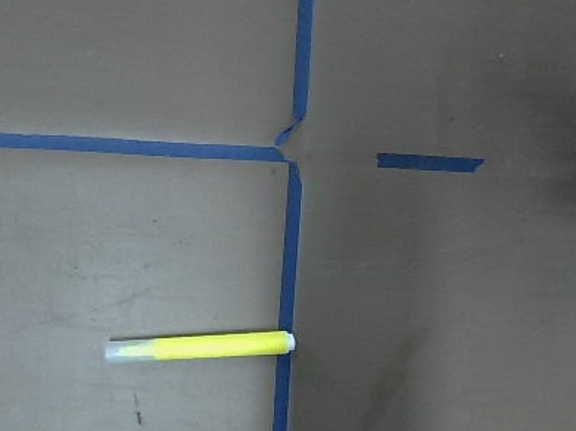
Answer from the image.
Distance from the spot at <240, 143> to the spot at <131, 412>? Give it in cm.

20.9 cm

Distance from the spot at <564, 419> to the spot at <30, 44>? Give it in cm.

46.2 cm

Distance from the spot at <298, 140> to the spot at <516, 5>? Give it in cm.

17.3 cm

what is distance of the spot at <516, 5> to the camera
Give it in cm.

47.4 cm

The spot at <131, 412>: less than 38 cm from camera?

no

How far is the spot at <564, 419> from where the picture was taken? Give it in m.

0.497 m

